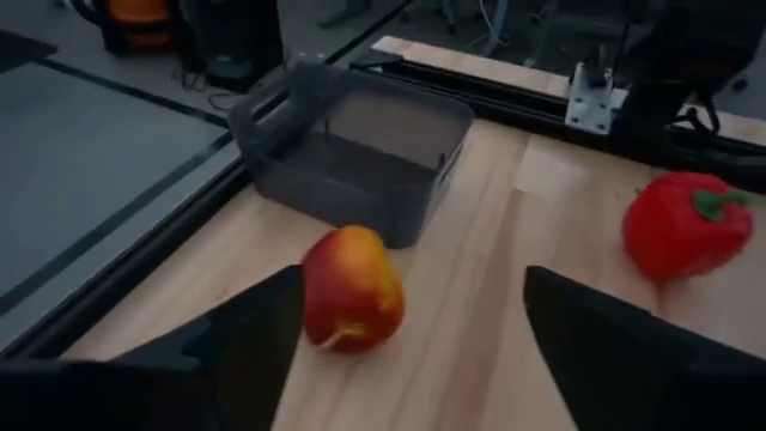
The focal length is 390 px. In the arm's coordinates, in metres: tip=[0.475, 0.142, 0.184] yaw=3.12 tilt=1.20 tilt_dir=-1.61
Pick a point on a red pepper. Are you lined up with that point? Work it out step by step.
Red pepper: at (687, 223)
Going straight down, the gripper lands: below the image
Offset right in the image ≈ 0.216 m
Offset up in the image ≈ 0.142 m
Image right, in the arm's axes = (cos(yaw), sin(yaw)) = (cos(3.12), sin(3.12)) = (-1.000, 0.022)
Image up, in the arm's axes = (-sin(yaw), cos(yaw)) = (-0.022, -1.000)
Move = offset right * image right + offset up * image up = 0.216 * (-1.000, 0.022) + 0.142 * (-0.022, -1.000) = (-0.219, -0.137) m
Target = tip + move = (0.475, 0.142) + (-0.219, -0.137) = (0.256, 0.005) m
Distance to move = sqrt((-0.219)^2 + (-0.137)^2) = 0.258 m
Lined up (within 0.02 m)? 0.258 >= 0.02, so no
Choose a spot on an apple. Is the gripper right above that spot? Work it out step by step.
Apple: at (352, 280)
Going straight down, the gripper lands: below the image
Offset right in the image ≈ -0.025 m
Offset up in the image ≈ 0.069 m
Image right, in the arm's axes = (cos(yaw), sin(yaw)) = (cos(3.12), sin(3.12)) = (-1.000, 0.022)
Image up, in the arm's axes = (-sin(yaw), cos(yaw)) = (-0.022, -1.000)
Move = offset right * image right + offset up * image up = -0.025 * (-1.000, 0.022) + 0.069 * (-0.022, -1.000) = (0.023, -0.070) m
Target = tip + move = (0.475, 0.142) + (0.023, -0.070) = (0.498, 0.072) m
Distance to move = sqrt(0.023^2 + (-0.070)^2) = 0.074 m
Lined up (within 0.02 m)? 0.074 >= 0.02, so no
